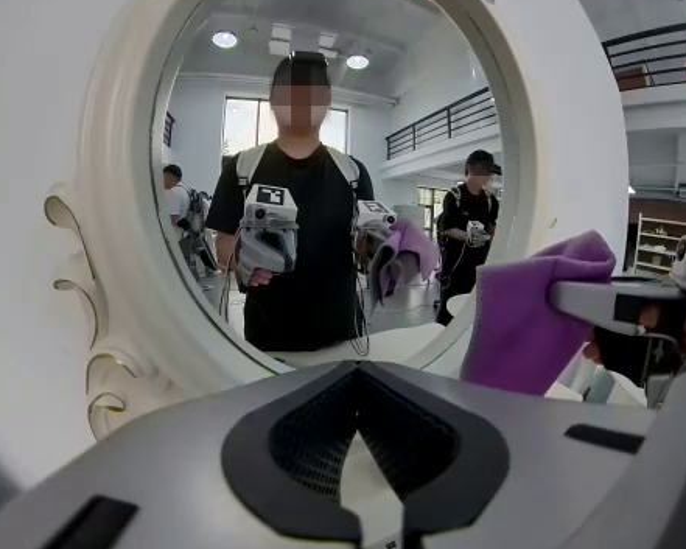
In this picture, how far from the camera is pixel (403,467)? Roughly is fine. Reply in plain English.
It's about 8 cm away.
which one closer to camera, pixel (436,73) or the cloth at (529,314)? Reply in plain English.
The cloth at (529,314), by the look of it.
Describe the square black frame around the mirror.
The mirror's frame is not square and black; it is rounded and cream-white, with scrolled decoration on its side.
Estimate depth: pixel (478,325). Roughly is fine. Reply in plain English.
Close to 18 cm.
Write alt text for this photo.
A gripper's view of an ornate mirror reflecting a person in a black shirt with hand-held grippers, with a purple cloth held at the right.
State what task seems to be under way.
Someone using hand-held grippers seems to be wiping a mirror with a cloth.
